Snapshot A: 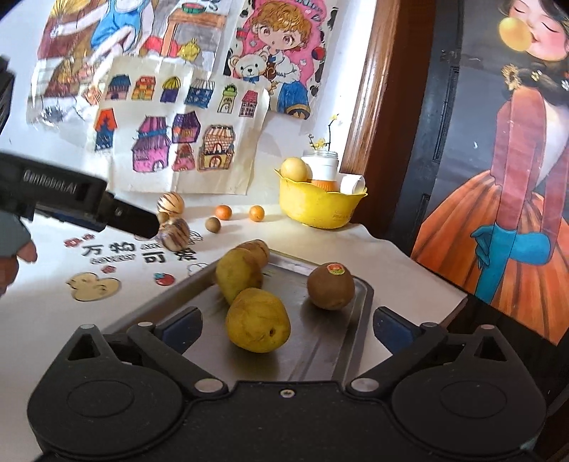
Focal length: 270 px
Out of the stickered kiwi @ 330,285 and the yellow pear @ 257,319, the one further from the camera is the stickered kiwi.
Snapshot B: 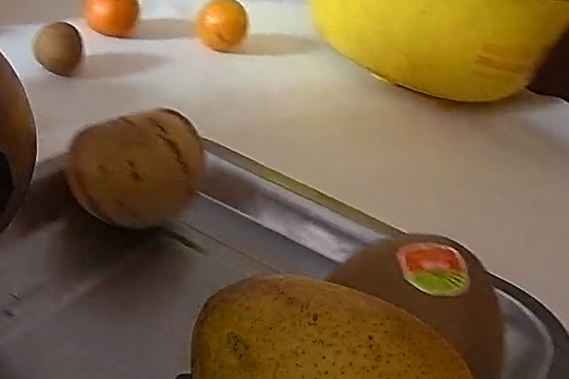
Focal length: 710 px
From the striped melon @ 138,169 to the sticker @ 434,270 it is eleven centimetres.
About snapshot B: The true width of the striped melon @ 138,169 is five centimetres.
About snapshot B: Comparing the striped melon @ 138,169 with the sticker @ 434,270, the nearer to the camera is the sticker.
